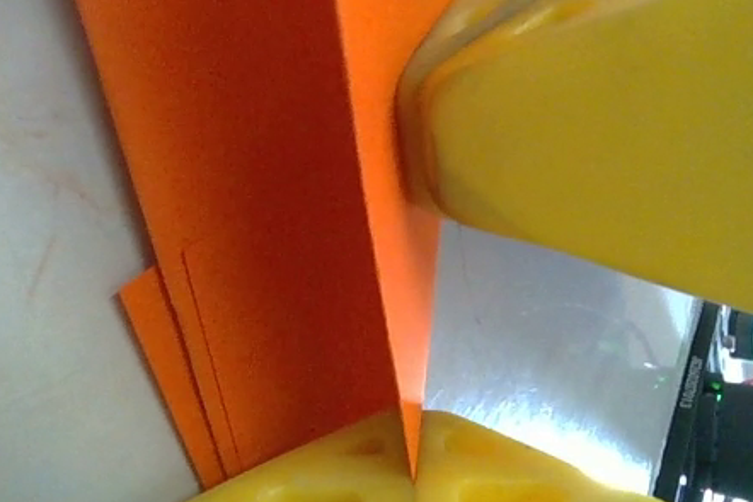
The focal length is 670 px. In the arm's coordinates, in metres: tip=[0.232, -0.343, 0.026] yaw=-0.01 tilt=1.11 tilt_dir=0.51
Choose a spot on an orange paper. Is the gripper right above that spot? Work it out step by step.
Orange paper: at (285, 97)
Spot straight below the gripper: (339, 430)
Offset right in the image ≈ -0.031 m
Offset up in the image ≈ 0.045 m
Image right, in the arm's axes = (cos(yaw), sin(yaw)) = (cos(-0.01), sin(-0.01)) = (1.000, -0.010)
Image up, in the arm's axes = (-sin(yaw), cos(yaw)) = (0.010, 1.000)
Move = offset right × image right + offset up × image up = -0.031 × (1.000, -0.010) + 0.045 × (0.010, 1.000) = (-0.031, 0.045) m
Goal = tip + move = (0.232, -0.343) + (-0.031, 0.045) = (0.201, -0.298) m
Distance to move = √((-0.031)² + 0.045²) = 0.055 m
Lined up (within 0.02 m)? 0.055 ≥ 0.02, so no
